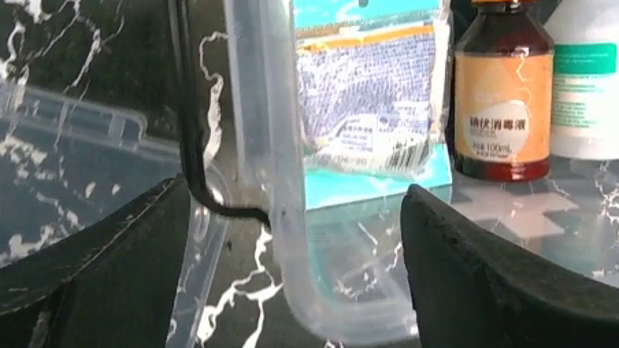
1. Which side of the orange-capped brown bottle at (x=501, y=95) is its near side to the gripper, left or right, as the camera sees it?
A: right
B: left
B
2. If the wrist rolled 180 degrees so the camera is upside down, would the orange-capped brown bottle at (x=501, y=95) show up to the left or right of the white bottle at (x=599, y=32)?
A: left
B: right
B
